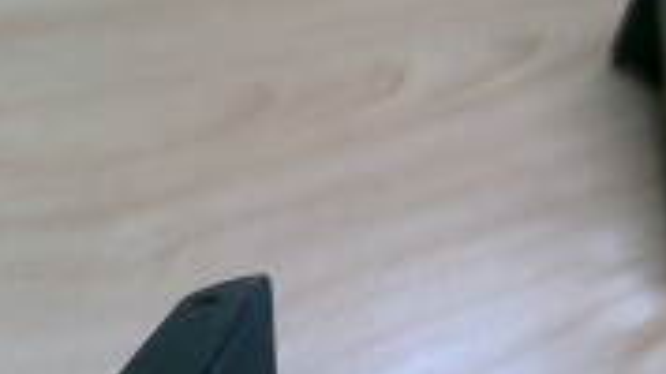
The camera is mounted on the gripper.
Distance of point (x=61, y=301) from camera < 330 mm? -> Yes
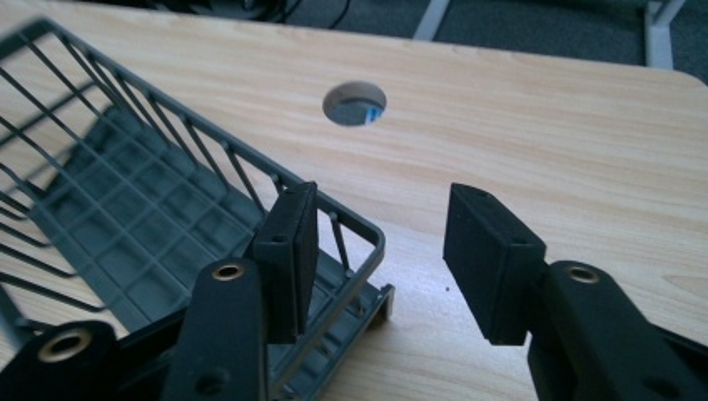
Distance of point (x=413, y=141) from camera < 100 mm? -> No
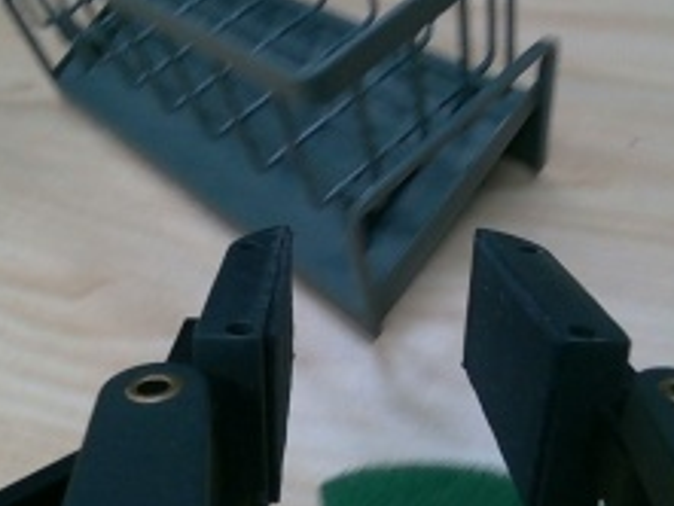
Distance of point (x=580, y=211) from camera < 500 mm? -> Yes
